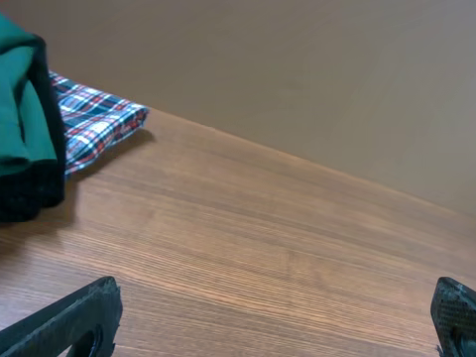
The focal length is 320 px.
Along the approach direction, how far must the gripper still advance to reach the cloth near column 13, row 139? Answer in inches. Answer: 6.8
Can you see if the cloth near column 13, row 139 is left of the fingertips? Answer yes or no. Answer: yes
